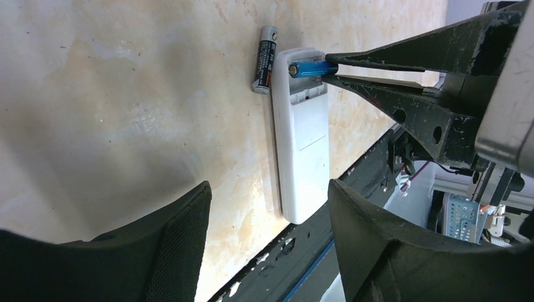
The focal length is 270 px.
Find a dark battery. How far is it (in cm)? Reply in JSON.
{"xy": [269, 31], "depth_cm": 16.9}
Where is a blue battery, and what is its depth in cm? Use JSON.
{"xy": [303, 69], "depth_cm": 18.1}
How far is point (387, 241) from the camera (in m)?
0.074
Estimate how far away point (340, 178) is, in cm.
30.5
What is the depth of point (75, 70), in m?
0.103
